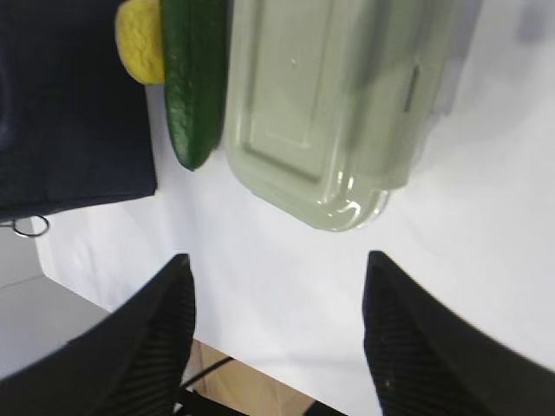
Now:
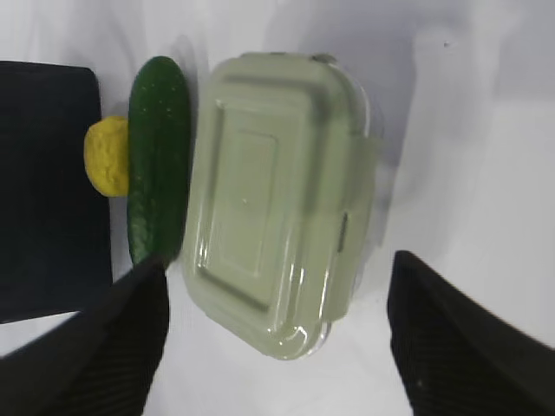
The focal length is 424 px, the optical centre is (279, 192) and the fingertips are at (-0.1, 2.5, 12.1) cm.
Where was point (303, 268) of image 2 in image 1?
[360, 135]
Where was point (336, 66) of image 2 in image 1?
out of view
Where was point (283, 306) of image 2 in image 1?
[335, 178]
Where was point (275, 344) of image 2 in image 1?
[323, 216]
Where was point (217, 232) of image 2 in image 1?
[261, 103]
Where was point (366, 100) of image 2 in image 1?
out of view
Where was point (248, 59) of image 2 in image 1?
out of view
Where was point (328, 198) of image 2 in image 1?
[397, 38]
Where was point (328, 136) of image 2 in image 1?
out of view
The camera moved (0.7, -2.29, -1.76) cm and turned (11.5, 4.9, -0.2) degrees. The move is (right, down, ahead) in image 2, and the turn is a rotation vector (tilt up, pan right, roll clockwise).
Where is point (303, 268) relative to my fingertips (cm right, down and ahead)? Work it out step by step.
Match in image 1: (360, 135)
Lens distortion: small
With the camera's turn undone = (360, 135) rotated by (-11.5, -4.9, 0.2) degrees = (322, 221)
Disparity in y = 221 - 268 = -47 px
Pixels from centre = 221 - 192 = 29 px
Depth = (focal length × move down - pixels from centre × move ahead) / disparity = (424 × (-2.29) - 29 × (-1.76)) / (-47) = (-970.96 - (-51.04)) / (-47) = -919.92 / (-47) = 19.6 cm
Right of the camera = (x - centre x) × depth / focal length = (303 - 279) × 19.6 / 424 = 1.1 cm
Down from the camera = (y - centre y) × depth / focal length = (268 - 192) × 19.6 / 424 = 3.5 cm
From the fingertips = (right, down, depth) - fingertips = (1.1, 3.5, 19.6) - (-0.1, 2.5, 12.1) = (1.2, 1.0, 7.5) cm
Would the fingertips close on that exact spot? no
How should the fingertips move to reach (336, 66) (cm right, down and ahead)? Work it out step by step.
Match in image 1: out of view, so can't triangulate
Depth by eye ≈ 18.6 cm
Right of the camera = (x - centre x) × depth / focal length = (336 - 279) × 18.6 / 424 = 2.5 cm
Down from the camera = (y - centre y) × depth / focal length = (66 - 192) × 18.6 / 424 = -5.5 cm
From the fingertips = (right, down, depth) - fingertips = (2.5, -5.5, 18.6) - (-0.1, 2.5, 12.1) = (2.6, -8.0, 6.5) cm
Would the fingertips close on that exact spot? no
